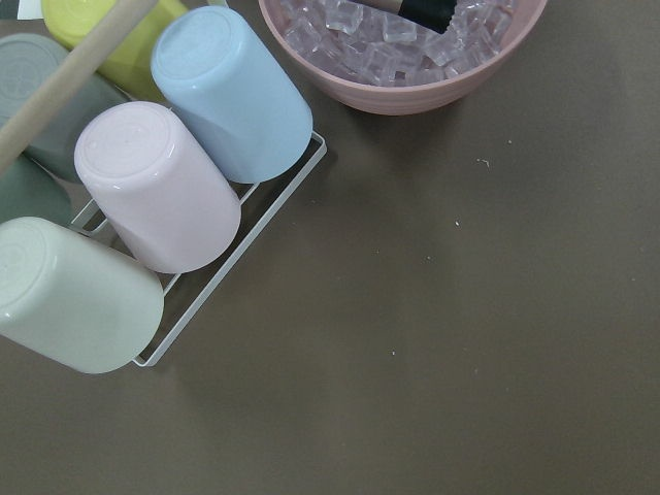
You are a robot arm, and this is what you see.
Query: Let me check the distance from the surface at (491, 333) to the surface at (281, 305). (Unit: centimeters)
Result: Around 16.2 cm
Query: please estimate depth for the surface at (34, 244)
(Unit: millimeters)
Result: Around 236 mm
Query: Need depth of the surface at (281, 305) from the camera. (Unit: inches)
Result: Around 15.1 in
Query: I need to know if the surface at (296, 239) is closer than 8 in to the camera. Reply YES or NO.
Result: NO
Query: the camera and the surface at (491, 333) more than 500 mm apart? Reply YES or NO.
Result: NO
